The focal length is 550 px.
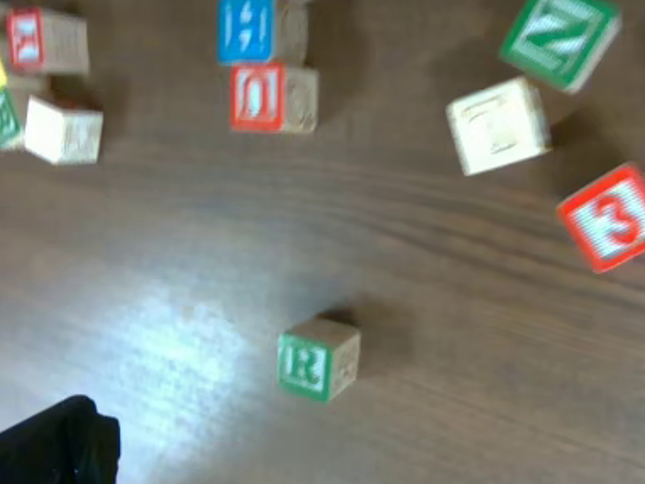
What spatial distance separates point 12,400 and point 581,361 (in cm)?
43.2

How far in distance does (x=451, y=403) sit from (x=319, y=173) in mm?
133

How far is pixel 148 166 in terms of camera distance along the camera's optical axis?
34.2cm

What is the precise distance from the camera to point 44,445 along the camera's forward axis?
0.079 m

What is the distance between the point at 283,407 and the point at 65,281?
0.618 feet

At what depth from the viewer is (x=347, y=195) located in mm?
276

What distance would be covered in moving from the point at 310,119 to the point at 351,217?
0.053m

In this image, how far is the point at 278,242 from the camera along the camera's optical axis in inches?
11.93

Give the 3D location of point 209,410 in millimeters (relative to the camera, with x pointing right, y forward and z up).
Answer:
(-70, 353, -105)

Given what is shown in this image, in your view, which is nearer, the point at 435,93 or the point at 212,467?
the point at 435,93

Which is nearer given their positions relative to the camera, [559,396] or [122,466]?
[559,396]

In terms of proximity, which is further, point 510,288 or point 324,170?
point 324,170

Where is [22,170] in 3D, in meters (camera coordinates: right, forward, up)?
(-0.209, 0.403, 0.051)

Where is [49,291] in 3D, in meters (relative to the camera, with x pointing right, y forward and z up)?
(-0.194, 0.412, -0.036)

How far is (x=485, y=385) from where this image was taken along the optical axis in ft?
0.844

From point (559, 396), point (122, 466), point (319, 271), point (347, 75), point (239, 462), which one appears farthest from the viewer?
point (122, 466)

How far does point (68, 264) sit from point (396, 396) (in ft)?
0.819

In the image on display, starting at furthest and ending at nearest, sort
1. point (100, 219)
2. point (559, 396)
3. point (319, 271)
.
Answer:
point (100, 219), point (319, 271), point (559, 396)

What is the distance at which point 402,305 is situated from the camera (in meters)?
0.272

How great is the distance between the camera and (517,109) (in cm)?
19.9

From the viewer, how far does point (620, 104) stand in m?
0.207

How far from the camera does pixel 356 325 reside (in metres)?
0.288

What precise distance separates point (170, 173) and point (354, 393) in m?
0.167
